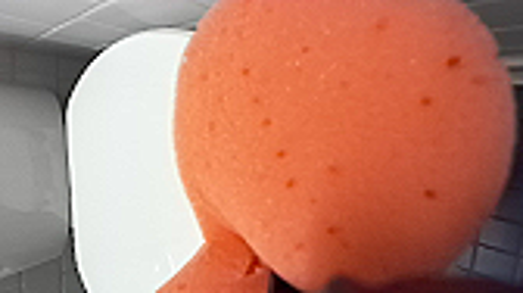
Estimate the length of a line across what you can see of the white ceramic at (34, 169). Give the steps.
Actual size ≈ 31.8 cm
Opposite edges: (34, 91), (34, 263)
Apparent size = 263 - 91 = 172 px
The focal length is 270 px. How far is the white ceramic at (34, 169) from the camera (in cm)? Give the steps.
Depth = focal length · actual size / apparent size = 270 · 31.8 / 172 = 49.9 cm
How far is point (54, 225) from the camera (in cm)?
50.5
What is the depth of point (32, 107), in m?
0.477
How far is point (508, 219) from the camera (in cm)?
41.8
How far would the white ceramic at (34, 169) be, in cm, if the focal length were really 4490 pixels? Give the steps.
Depth = focal length · actual size / apparent size = 4490 · 31.8 / 172 = 830.1 cm
